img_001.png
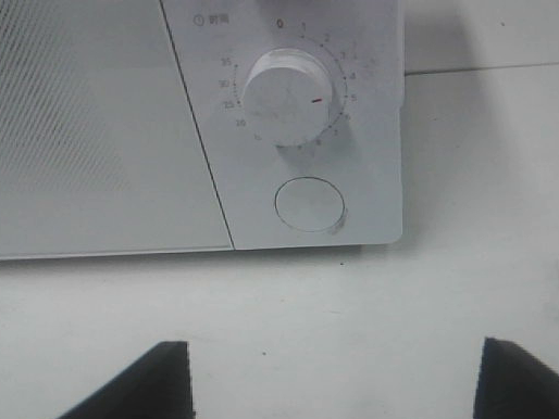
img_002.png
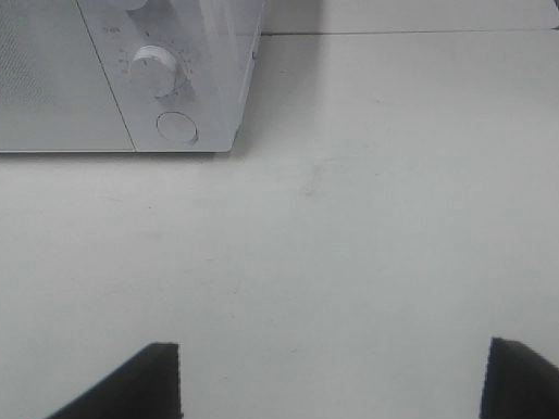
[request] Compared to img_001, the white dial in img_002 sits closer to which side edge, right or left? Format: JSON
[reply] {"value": "left"}
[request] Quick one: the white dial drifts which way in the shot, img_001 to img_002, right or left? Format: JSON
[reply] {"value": "left"}
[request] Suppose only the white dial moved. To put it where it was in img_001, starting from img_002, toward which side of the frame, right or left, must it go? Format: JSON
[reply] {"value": "right"}
